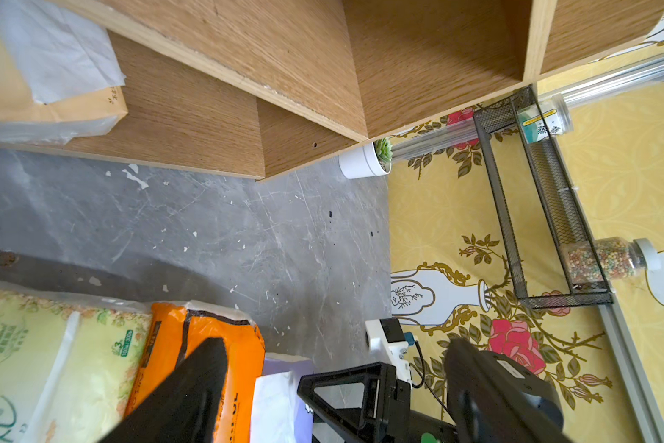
- Measured horizontally, which side edge of the photo is a longer distance from the orange pack located at (186,323): left or right?
Options: left | right
- right
- Is 'go right' good advice for getting the gripper to the orange pack located at (186,323), judging by the camera view?
Options: no | yes
- no
